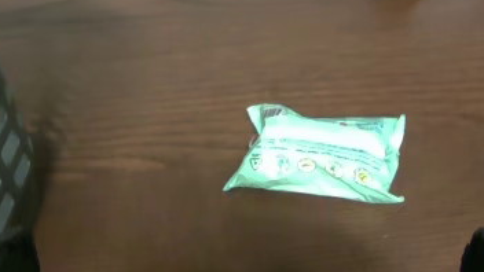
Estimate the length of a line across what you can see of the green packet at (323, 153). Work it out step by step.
True span ~ 11.1 cm
Opposite edges: (249, 147), (399, 160)
Span in the image = sqrt((399 - 249)**2 + (160 - 147)**2) = 151 px
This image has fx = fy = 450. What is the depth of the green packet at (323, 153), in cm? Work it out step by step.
Depth = focal length * true span / span in the image = 450 * 11.1 / 151 = 33.1 cm
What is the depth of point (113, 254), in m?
0.30
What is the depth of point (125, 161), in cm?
35.5
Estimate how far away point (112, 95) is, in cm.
41.4
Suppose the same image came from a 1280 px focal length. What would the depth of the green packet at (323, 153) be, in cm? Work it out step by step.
Depth = focal length * true span / span in the image = 1280 * 11.1 / 151 = 94.1 cm
